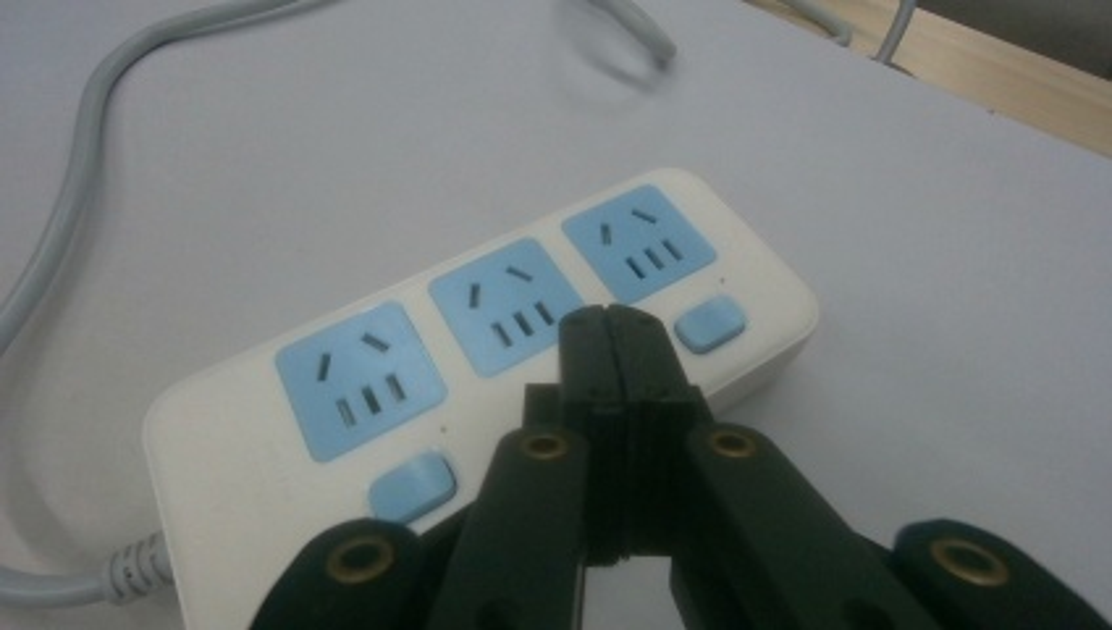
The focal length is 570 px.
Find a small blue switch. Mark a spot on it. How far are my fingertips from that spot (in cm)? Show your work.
Where the fingertips would meet: pixel (600, 348), depth: about 11.2 cm
Small blue switch: pixel (415, 489), depth: about 12.4 cm
Forward = object depth - fingertip depth = 12.4 - 11.2 = 1.2 cm
Right of the fingertips: about -3.9 cm
Down from the fingertips: about 3.2 cm
Distance = sqrt(forward^2 + right^2 + down^2) = sqrt(1.2^2 + (-3.9)^2 + 3.2^2) = 5.2 cm
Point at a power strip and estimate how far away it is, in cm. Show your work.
Position in the image: (342, 426)
Edge pixels: (167, 525), (768, 249)
Size in pixels = sqrt((768 - 167)^2 + (525 - 249)^2) = 661 px
Actual size: about 16.3 cm
Depth = focal length * actual size / size in pixels = 570 * 16.3 / 661 = 14.1 cm
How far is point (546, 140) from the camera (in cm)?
22.8
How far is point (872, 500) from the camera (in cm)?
15.6
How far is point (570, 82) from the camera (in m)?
0.247
